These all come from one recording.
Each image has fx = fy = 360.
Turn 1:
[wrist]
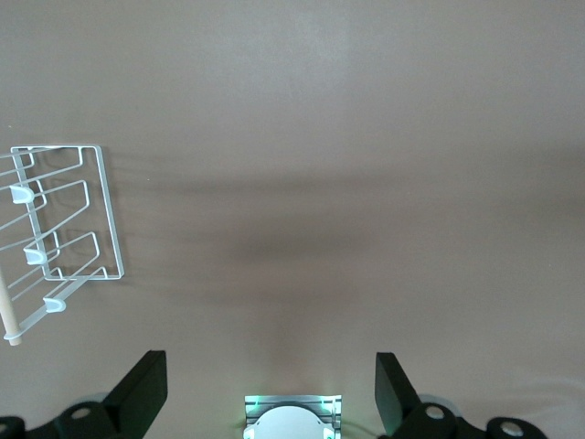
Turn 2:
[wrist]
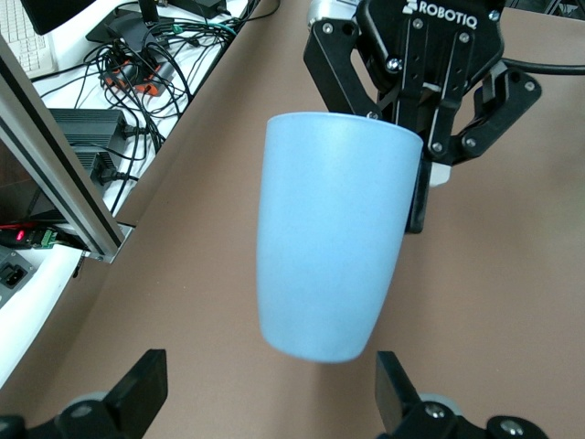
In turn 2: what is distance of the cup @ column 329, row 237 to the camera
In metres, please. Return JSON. {"result_m": 0.158}
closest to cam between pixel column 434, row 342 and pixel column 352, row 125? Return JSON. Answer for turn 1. {"result": "pixel column 352, row 125"}
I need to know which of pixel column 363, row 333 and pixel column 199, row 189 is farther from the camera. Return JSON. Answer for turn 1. {"result": "pixel column 363, row 333"}
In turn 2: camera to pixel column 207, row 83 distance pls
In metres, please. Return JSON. {"result_m": 0.845}
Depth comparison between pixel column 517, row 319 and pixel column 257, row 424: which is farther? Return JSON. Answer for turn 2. {"result": "pixel column 517, row 319"}
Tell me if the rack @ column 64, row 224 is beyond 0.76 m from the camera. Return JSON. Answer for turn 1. {"result": false}
